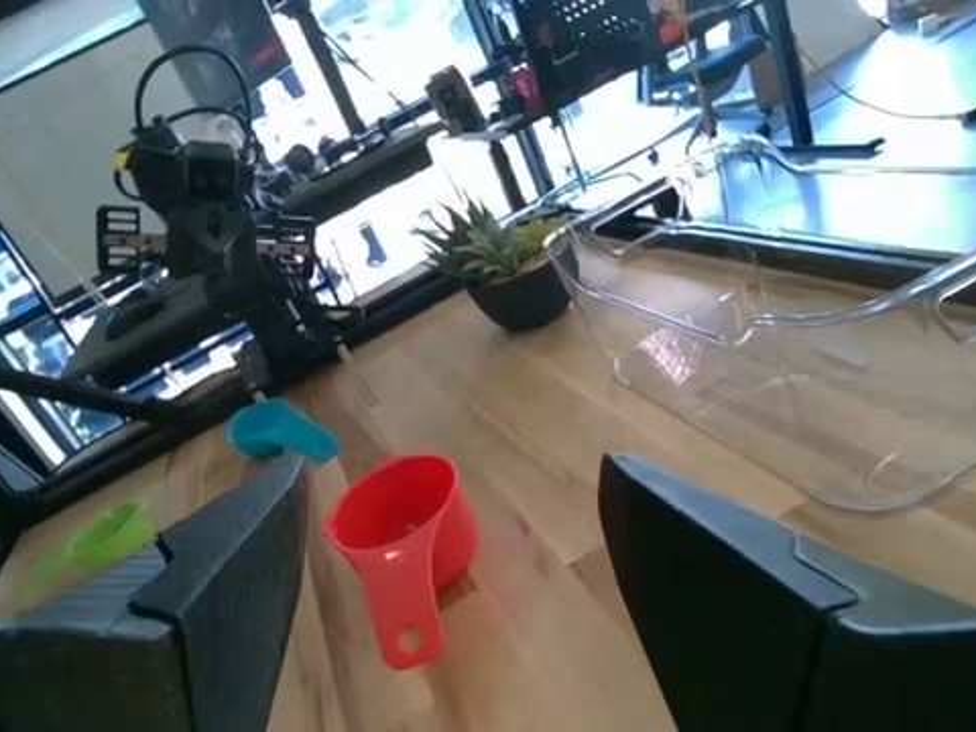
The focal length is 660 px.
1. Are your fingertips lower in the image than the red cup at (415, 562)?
no
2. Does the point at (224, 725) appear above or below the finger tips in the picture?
below
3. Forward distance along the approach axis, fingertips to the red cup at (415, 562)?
around 17.0 centimeters
